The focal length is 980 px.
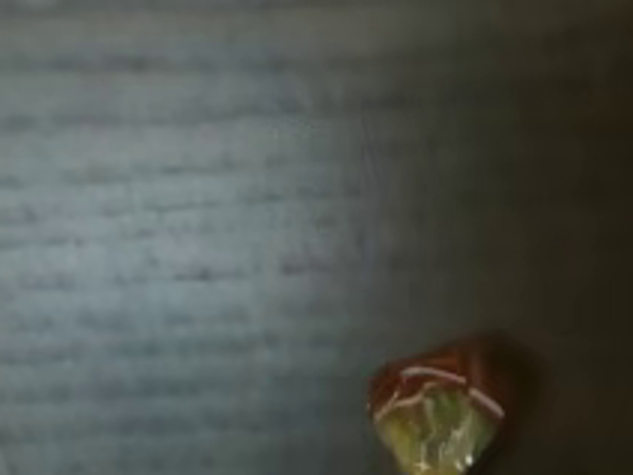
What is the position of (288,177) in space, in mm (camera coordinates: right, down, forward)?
(-2, -6, 99)

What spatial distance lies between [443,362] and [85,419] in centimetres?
3.7

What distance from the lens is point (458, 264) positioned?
0.10 metres

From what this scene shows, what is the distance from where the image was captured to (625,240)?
0.09 m

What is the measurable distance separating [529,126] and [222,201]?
1.24 inches

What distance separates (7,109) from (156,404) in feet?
0.11

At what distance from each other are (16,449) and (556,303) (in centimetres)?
5.6

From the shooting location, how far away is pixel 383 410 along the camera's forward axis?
0.09 metres

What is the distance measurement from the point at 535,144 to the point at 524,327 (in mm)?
18

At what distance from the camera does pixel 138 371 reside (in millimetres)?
101

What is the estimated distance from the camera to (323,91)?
0.10 meters

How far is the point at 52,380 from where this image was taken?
0.10m

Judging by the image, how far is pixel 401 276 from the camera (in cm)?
9.7

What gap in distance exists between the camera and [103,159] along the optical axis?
101 millimetres

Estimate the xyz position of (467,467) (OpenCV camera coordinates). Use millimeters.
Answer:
(14, 22, 91)

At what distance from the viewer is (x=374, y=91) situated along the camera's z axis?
0.10m

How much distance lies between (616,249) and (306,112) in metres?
0.03

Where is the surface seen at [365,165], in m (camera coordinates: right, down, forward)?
(0.005, -0.007, 0.098)
